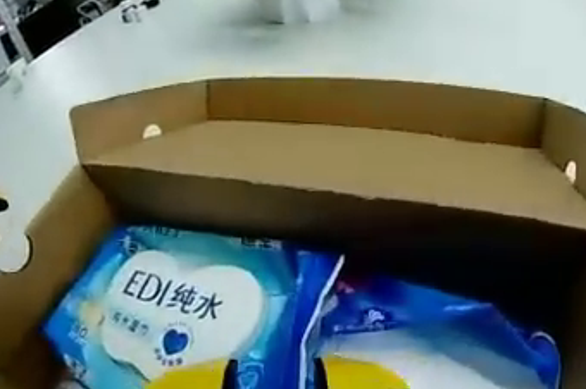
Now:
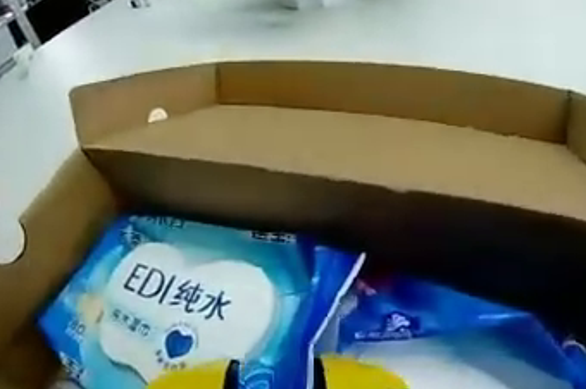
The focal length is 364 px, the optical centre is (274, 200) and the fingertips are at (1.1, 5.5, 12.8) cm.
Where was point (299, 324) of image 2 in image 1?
[285, 321]
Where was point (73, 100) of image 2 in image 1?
[73, 118]
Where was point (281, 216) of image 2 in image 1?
[267, 223]
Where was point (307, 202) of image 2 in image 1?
[290, 211]
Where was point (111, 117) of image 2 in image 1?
[109, 134]
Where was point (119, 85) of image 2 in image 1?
[116, 103]
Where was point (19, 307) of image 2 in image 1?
[25, 314]
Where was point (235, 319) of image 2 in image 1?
[226, 318]
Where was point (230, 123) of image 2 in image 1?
[219, 138]
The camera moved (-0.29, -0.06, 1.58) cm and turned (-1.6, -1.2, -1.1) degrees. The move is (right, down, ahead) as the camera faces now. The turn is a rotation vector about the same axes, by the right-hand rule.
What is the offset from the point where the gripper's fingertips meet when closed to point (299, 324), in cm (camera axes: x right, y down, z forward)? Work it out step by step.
In image 1: (285, 321)
Lens distortion: small
Without the rotation = (285, 321) rotated by (1.6, 1.2, 1.1) degrees = (290, 310)
Shift in y = 310 - 324 = -14 px
Pixels from centre = 310 - 200 = 110 px
Depth = (focal length * move down - pixels from centre * move ahead) / shift = (364 * (-0.06) - 110 * 1.58) / (-14) = (-21.84 - 173.8) / (-14) = -195.64 / (-14) = 14.0 cm
Right of the camera ~ 1.0 cm
Down from the camera ~ 5.0 cm
From the fingertips = (right, down, depth) - fingertips = (1.0, 5.0, 14.0) - (1.1, 5.5, 12.8) = (-0.1, -0.5, 1.2) cm
Would the fingertips close on that exact spot? maybe
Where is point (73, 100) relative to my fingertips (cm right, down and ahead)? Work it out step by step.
In image 1: (73, 118)
Lens distortion: significant, but it mostly cancels in the depth
Without the rotation = (73, 118) rotated by (1.6, 1.2, 1.1) degrees = (83, 104)
Shift in x = 83 - 73 = 10 px
Pixels from centre = 83 - 274 = -191 px
Depth = (focal length * move right - pixels from centre * move ahead) / shift = (364 * (-0.29) - (-191) * 1.58) / 10 = (-105.56 - (-301.78)) / 10 = 196.22 / 10 = 19.6 cm
Right of the camera ~ -12.5 cm
Down from the camera ~ -6.2 cm
From the fingertips = (right, down, depth) - fingertips = (-12.5, -6.2, 19.6) - (1.1, 5.5, 12.8) = (-13.6, -11.7, 6.8) cm
Would the fingertips close on that exact spot? no
